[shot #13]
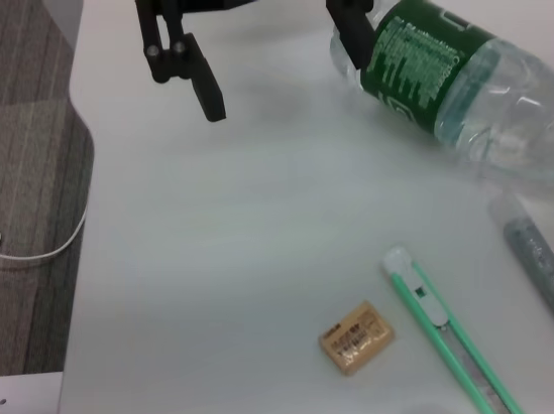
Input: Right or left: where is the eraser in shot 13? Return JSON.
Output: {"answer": "right"}
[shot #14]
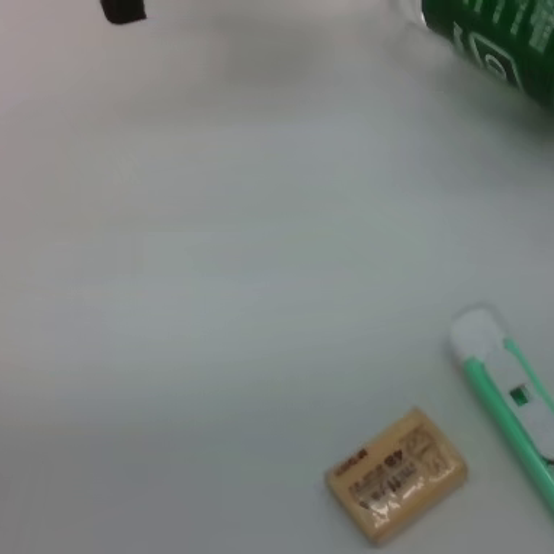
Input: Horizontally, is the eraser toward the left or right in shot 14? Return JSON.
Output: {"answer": "right"}
